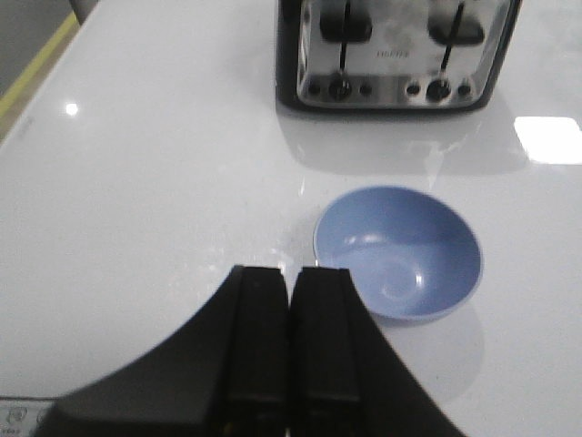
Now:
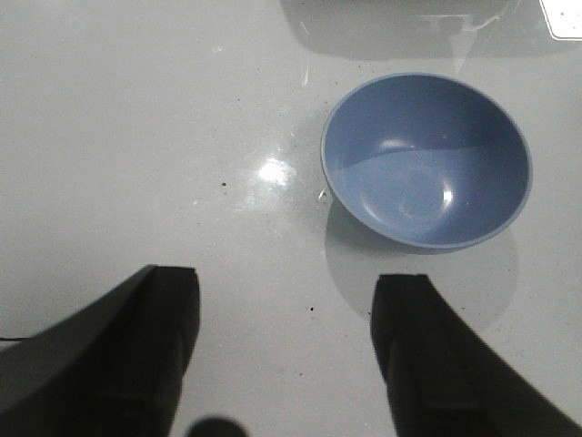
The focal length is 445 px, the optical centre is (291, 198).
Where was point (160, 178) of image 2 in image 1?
[179, 266]
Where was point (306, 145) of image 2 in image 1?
[301, 240]
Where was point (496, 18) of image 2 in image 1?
[455, 145]
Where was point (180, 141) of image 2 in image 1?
[197, 236]
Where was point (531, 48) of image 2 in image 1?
[484, 168]
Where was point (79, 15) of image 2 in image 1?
[121, 139]
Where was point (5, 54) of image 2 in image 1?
[58, 166]
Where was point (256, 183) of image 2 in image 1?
hidden
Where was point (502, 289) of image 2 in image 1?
[470, 362]
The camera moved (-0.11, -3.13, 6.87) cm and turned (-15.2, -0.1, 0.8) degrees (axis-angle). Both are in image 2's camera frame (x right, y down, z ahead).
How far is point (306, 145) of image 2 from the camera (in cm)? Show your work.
Same point in image 1: (301, 240)
Lens distortion: small
Without the rotation = (301, 240) rotated by (15.2, 0.1, -0.8) degrees = (302, 121)
Disparity in y = 121 - 145 = -24 px
Pixels from centre = 121 - 198 = -77 px
Depth = (focal length * move down - pixels from centre * move ahead) / disparity = (445 * (-3.13) - (-77) * 6.87) / (-24) = (-1392.85 - (-528.99)) / (-24) = -863.86 / (-24) = 36.0 cm
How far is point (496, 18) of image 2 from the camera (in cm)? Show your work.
Same point in image 1: (455, 145)
Lens distortion: small
Without the rotation = (455, 145) rotated by (15.2, 0.1, -0.8) degrees = (466, 16)
Disparity in x = 466 - 496 = -30 px
Pixels from centre = 466 - 291 = 175 px
Depth = (focal length * move right - pixels from centre * move ahead) / disparity = (445 * (-0.11) - 175 * 6.87) / (-30) = (-48.95 - 1202.25) / (-30) = -1251.2 / (-30) = 41.7 cm
